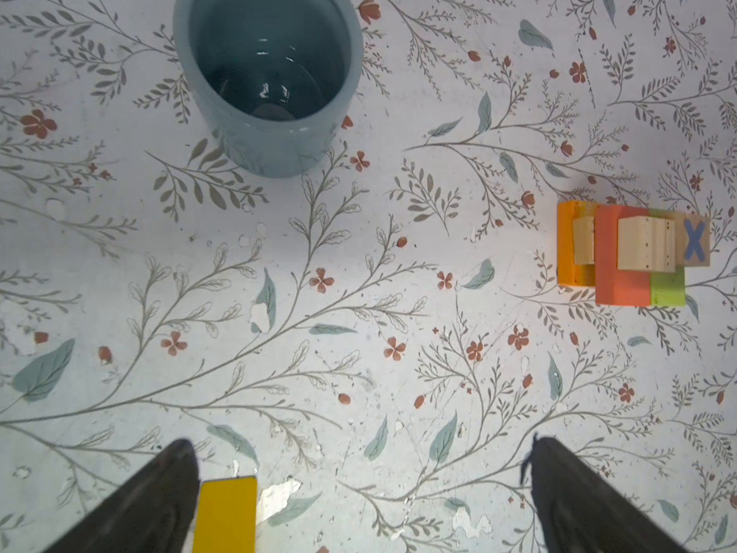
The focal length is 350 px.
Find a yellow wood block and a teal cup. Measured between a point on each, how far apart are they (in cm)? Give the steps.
Yellow wood block: at (585, 222), depth ~ 24.2 cm
Teal cup: at (267, 25), depth ~ 18.3 cm
Difference in the image plane ~ 21.9 cm
Depth difference = 24.2 - 18.3 = 5.9 cm
Straight-line distance = sqrt(difference in the image plane**2 + depth difference**2) = sqrt(21.9**2 + 5.9**2) = 22.7 cm
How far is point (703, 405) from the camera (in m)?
0.29
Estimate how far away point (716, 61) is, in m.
0.33
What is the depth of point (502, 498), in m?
0.24
